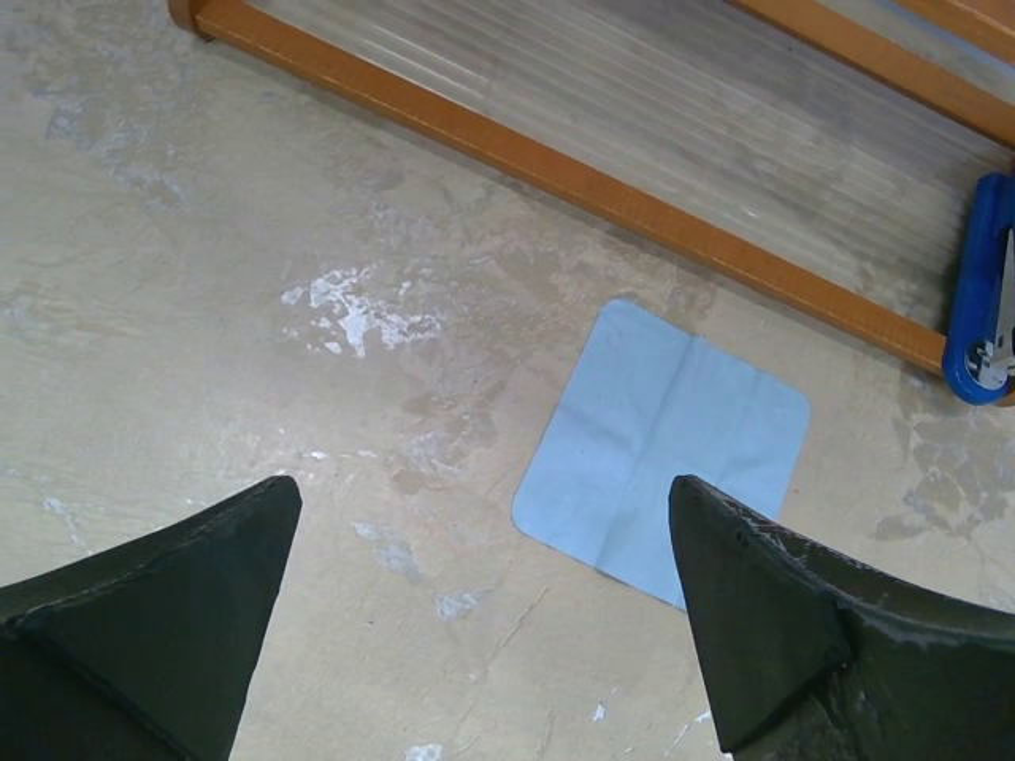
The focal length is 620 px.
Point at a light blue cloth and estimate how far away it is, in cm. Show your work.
Pixel: (657, 408)
Endpoints: (611, 576), (718, 351)
Span in pixels = sqrt((718 - 611)^2 + (576 - 351)^2) = 249 px
Physical span ≈ 13.5 cm
Depth = focal length * physical span / span in pixels = 620 * 13.5 / 249 = 33.6 cm
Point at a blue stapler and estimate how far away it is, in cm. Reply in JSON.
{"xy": [977, 360], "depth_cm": 33.5}
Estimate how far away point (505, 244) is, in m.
0.328
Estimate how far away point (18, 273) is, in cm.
28.1
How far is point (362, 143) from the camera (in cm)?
32.3
